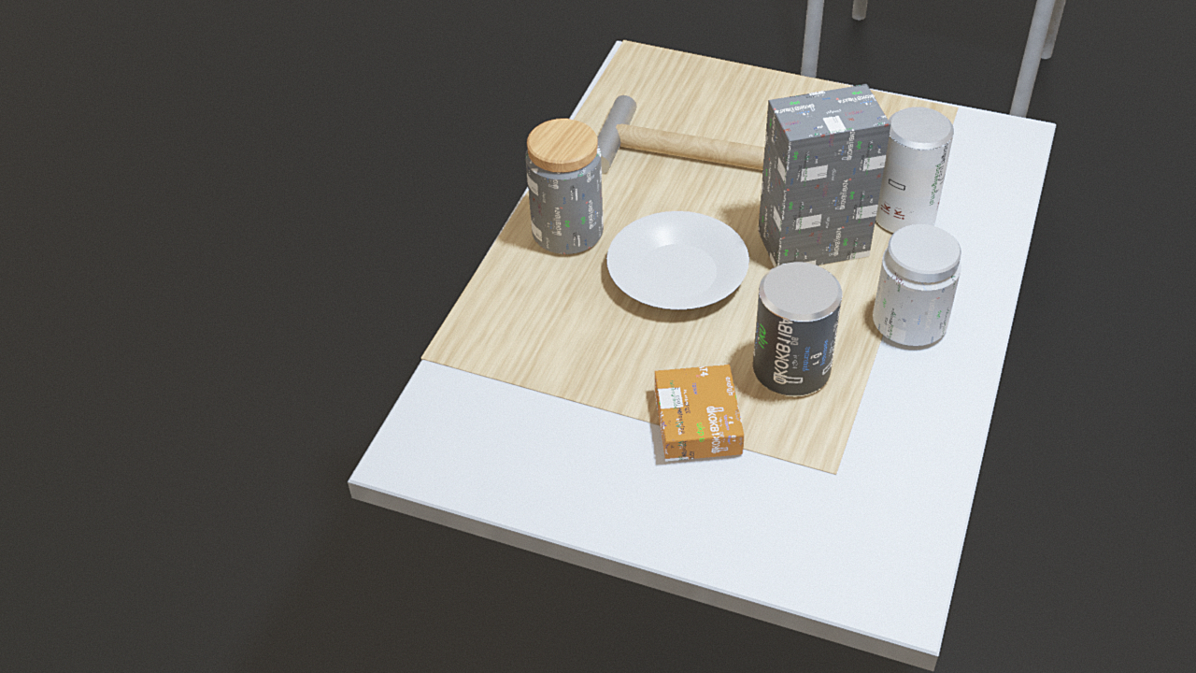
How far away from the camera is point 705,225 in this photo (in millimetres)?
1396

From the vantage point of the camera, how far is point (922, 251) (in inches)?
48.75

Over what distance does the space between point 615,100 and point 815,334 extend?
0.47 meters

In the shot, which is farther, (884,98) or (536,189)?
(884,98)

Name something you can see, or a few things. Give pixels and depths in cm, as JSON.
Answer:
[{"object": "can", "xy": [914, 168], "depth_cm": 133.2}]

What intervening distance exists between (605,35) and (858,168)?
1.57m

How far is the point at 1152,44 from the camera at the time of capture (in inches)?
106.06

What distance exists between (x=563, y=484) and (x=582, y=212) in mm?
301

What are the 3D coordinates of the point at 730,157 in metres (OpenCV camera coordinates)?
(0.145, -0.196, 1.470)

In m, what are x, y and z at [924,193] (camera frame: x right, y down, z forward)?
(0.329, -0.145, 1.355)

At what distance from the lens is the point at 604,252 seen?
1.40 m

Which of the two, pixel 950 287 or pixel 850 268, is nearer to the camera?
pixel 950 287

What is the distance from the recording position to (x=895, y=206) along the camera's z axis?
1374 mm

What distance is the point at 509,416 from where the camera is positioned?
49.30 inches

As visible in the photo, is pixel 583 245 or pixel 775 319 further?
pixel 583 245

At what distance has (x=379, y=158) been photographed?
252.0 centimetres

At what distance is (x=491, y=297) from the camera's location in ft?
4.45

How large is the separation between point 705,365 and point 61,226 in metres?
1.57
